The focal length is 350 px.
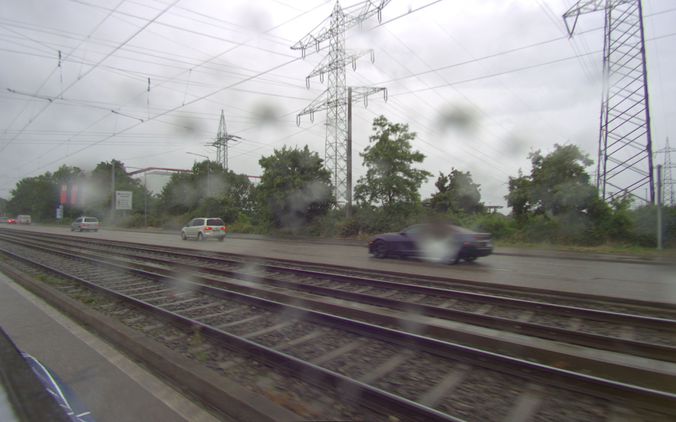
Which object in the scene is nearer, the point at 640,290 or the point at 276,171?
the point at 640,290

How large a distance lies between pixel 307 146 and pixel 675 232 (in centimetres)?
2509

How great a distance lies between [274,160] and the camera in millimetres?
29390

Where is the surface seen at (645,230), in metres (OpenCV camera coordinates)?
(15.20, 0.97, 17.10)

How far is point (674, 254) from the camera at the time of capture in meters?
15.2

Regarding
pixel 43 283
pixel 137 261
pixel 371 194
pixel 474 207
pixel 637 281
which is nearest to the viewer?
pixel 43 283

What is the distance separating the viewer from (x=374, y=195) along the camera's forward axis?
29546mm

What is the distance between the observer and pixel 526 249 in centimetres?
1059

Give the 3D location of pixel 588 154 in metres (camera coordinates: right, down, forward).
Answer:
(13.96, -2.92, 19.18)

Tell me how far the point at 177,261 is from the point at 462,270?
34.6 ft

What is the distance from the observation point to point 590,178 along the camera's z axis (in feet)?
60.5

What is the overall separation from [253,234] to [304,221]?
627 centimetres

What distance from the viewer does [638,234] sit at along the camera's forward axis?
57.0ft

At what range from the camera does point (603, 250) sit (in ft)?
55.1

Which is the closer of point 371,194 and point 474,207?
point 371,194

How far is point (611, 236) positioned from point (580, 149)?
4.62m

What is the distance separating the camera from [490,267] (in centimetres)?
1088

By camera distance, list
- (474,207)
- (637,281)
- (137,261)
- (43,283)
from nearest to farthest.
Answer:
(43,283)
(637,281)
(137,261)
(474,207)

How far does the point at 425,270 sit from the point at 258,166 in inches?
928

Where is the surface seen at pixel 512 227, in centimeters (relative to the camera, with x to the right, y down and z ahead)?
(1229, 117, 2408)

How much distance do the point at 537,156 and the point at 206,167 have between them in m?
48.5

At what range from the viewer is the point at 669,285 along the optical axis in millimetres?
8443
